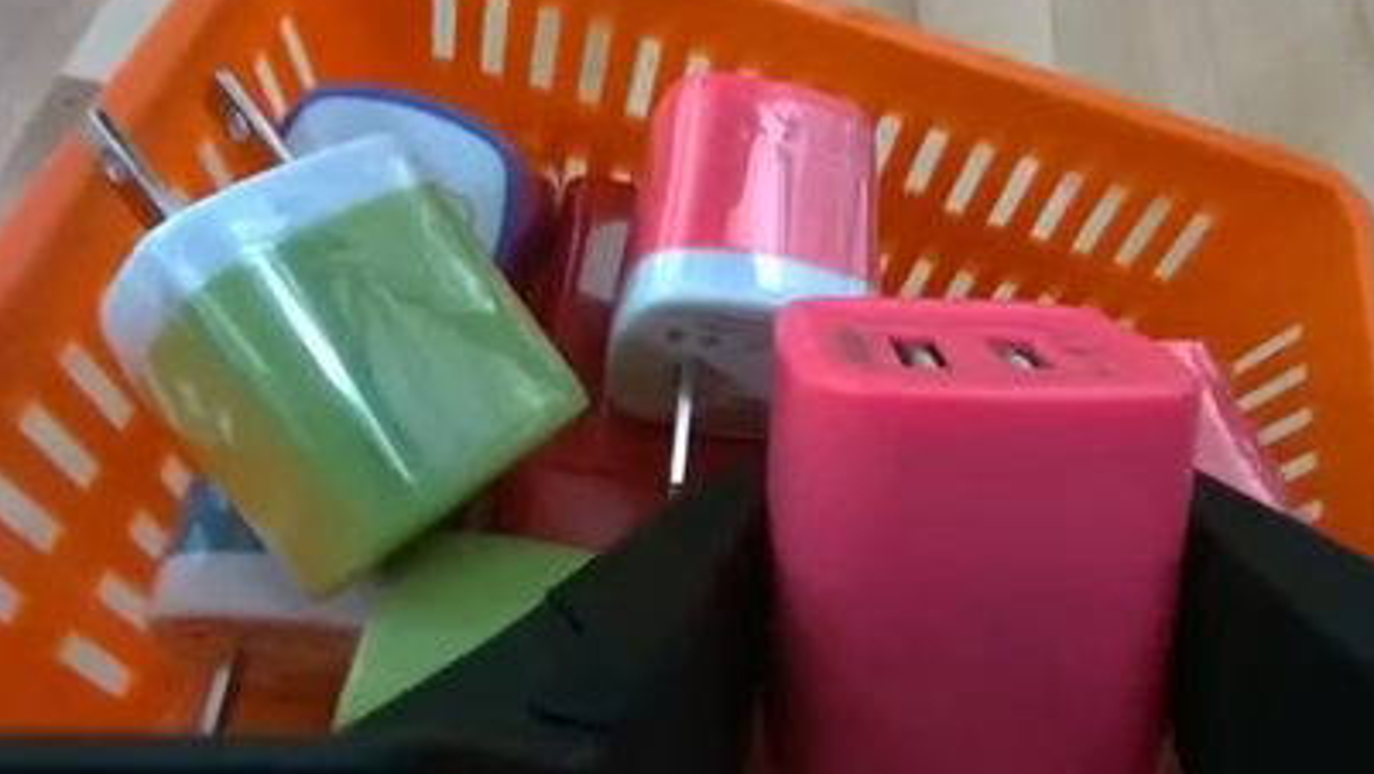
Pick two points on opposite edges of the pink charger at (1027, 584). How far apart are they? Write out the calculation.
Actual span ≈ 3.1 cm
Endpoints: (772, 570), (1172, 593)
Apparent span = √((1172 − 772)² + (593 − 570)²) = 401 px
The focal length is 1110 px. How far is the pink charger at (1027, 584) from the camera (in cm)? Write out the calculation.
Distance = focal length × actual span / apparent span = 1110 × 3.1 / 401 = 8.6 cm
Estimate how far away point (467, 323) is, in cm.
11.1
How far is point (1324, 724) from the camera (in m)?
0.070
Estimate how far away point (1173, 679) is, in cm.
9.3
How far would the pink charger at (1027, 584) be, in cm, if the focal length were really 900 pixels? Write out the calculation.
Distance = focal length × actual span / apparent span = 900 × 3.1 / 401 = 7.0 cm
